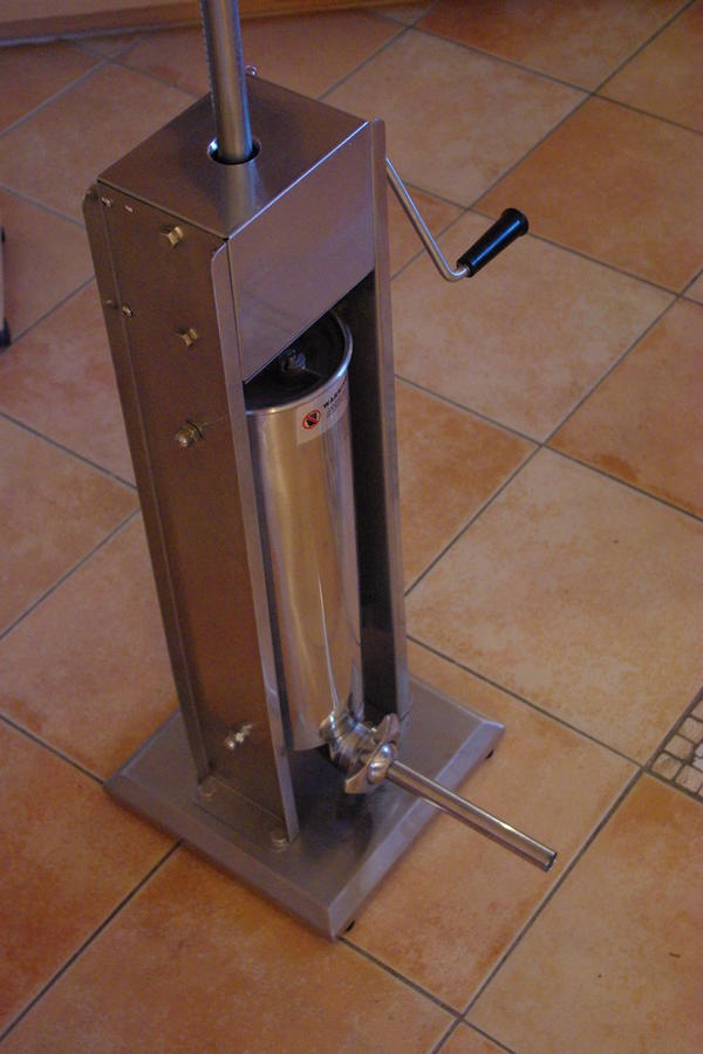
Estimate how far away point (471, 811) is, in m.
1.584
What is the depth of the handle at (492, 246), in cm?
135.5
